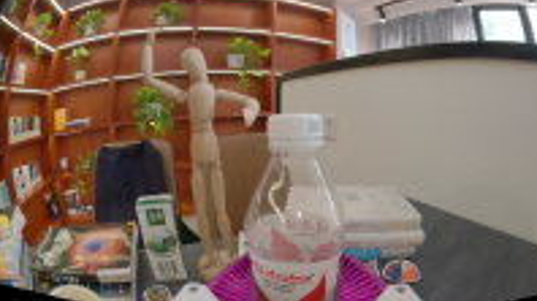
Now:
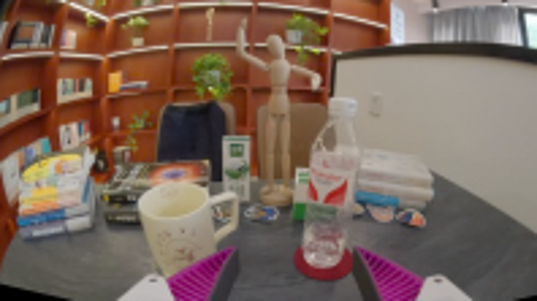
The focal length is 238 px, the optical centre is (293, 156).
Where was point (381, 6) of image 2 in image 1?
[325, 22]
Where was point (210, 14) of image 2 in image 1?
[150, 42]
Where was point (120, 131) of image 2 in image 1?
[69, 173]
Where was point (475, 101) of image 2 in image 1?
[453, 111]
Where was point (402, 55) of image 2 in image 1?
[357, 67]
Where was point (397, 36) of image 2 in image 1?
[348, 48]
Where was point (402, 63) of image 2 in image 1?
[358, 77]
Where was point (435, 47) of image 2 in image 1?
[395, 54]
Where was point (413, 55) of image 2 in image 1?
[371, 66]
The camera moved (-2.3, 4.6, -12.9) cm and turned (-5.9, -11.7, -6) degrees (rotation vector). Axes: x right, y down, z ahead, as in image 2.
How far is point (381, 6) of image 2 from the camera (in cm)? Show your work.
Match in image 1: (325, 22)
Lens distortion: too large to triangulate
Depth by eye ≈ 234.8 cm
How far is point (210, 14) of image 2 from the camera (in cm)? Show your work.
Match in image 1: (150, 42)
Lens distortion: too large to triangulate
Depth by eye ≈ 191.4 cm
